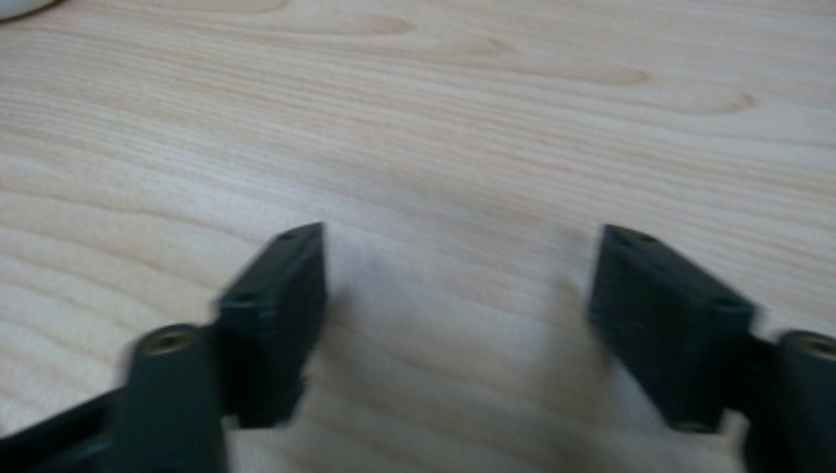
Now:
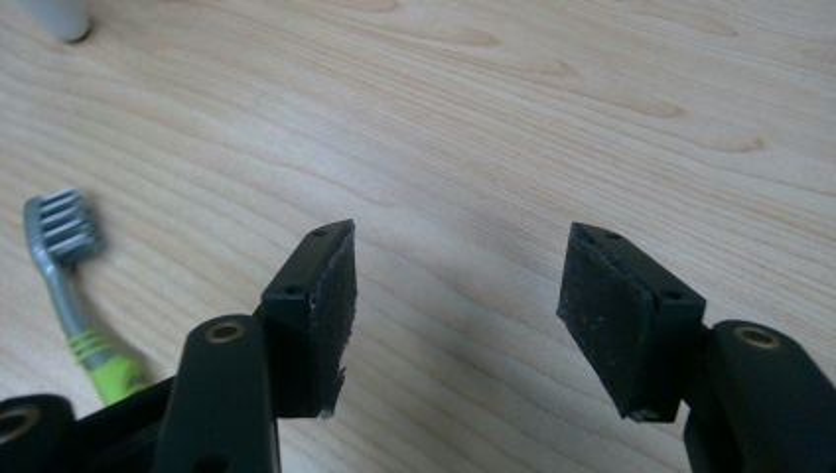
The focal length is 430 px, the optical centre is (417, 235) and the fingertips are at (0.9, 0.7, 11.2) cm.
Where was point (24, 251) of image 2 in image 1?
out of view
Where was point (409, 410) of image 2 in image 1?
out of view
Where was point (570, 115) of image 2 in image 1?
[512, 97]
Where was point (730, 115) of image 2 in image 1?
[705, 72]
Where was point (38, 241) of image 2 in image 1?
out of view
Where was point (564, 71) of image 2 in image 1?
[497, 49]
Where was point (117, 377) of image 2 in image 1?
out of view
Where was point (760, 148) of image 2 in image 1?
[750, 105]
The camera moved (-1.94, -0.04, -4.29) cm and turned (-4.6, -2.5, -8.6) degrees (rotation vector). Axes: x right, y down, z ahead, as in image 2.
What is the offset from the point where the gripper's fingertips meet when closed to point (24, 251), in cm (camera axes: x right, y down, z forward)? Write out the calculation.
In image 1: out of view, so can't triangulate
Depth ≈ 14.9 cm
Right of the camera = (x - centre x) × depth / focal length = (24 - 417) × 14.9 / 430 = -13.6 cm
Down from the camera = (y - centre y) × depth / focal length = (251 - 235) × 14.9 / 430 = 0.6 cm
Offset = (right, down, depth) - fingertips = (-13.6, 0.6, 14.9) - (0.9, 0.7, 11.2) = (-14.5, -0.1, 3.7) cm
Between the fingers? no
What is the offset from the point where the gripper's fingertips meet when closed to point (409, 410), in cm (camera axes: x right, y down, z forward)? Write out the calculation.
In image 1: out of view, so can't triangulate
Depth ≈ 13.0 cm
Right of the camera = (x - centre x) × depth / focal length = (409 - 417) × 13.0 / 430 = -0.2 cm
Down from the camera = (y - centre y) × depth / focal length = (410 - 235) × 13.0 / 430 = 5.3 cm
Offset = (right, down, depth) - fingertips = (-0.2, 5.3, 13.0) - (0.9, 0.7, 11.2) = (-1.1, 4.6, 1.8) cm
Between the fingers? no
